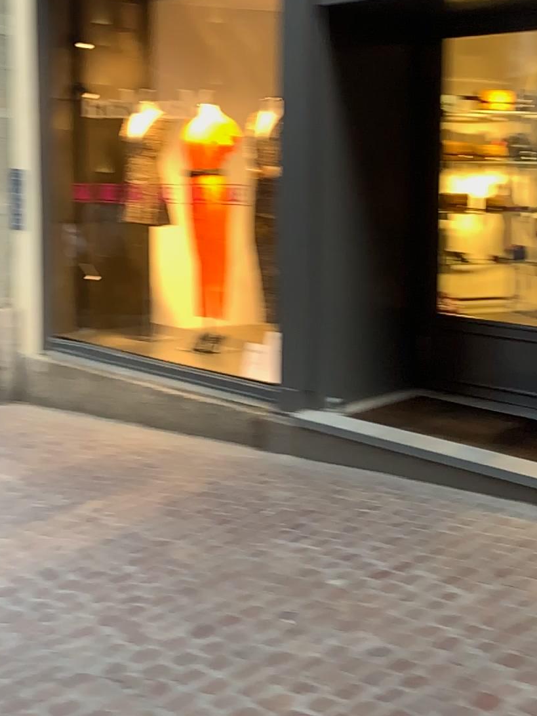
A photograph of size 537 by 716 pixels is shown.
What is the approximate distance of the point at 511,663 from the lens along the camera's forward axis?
3.15m

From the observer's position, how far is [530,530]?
427 cm

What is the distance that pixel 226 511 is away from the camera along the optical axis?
4767 millimetres

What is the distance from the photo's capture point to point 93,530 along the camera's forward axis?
15.1 ft

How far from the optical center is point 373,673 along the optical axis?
10.4ft

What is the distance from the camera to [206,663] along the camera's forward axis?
3.29 metres

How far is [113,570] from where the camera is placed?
162 inches

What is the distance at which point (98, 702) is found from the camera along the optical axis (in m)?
3.09
